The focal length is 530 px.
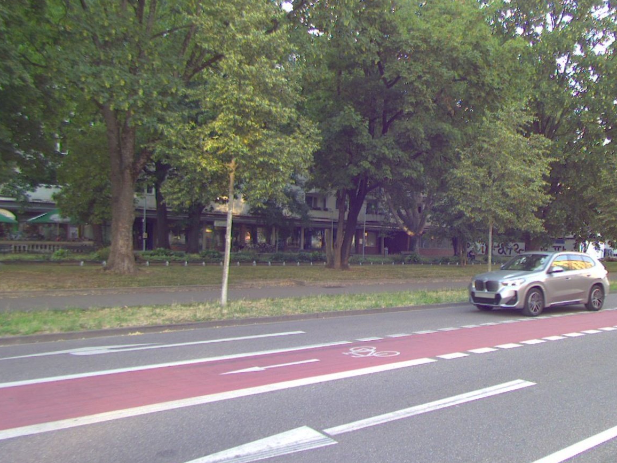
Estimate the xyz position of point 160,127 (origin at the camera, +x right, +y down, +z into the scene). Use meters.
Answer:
(-3.10, -2.12, 11.80)

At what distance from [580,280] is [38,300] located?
1372 cm

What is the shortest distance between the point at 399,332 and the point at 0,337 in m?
6.62

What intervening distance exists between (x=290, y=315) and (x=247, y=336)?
8.60 ft

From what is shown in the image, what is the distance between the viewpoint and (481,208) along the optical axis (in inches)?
712

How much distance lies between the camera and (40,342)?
9.05 metres

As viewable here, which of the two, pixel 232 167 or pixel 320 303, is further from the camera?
pixel 320 303

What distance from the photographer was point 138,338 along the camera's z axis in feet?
30.7

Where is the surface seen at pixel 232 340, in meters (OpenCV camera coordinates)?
(-1.25, 1.76, 8.99)

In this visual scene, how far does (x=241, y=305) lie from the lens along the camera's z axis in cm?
1271

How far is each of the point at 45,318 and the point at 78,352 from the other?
2674 millimetres

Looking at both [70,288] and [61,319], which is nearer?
[61,319]

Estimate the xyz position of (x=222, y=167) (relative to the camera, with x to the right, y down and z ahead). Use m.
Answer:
(-1.97, -1.41, 12.72)

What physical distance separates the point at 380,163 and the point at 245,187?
6968mm

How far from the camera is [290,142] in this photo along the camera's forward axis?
11.9 meters

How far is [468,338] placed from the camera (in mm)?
8861

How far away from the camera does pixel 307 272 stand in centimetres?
2137

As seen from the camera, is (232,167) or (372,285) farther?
(372,285)

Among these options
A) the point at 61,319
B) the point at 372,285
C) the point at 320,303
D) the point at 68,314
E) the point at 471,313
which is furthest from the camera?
the point at 372,285

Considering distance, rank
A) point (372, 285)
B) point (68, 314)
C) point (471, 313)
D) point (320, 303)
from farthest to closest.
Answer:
1. point (372, 285)
2. point (320, 303)
3. point (471, 313)
4. point (68, 314)

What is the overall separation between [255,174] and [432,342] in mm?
5715

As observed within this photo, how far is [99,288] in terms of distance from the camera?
15.4m

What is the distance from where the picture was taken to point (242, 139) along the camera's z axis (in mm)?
12049
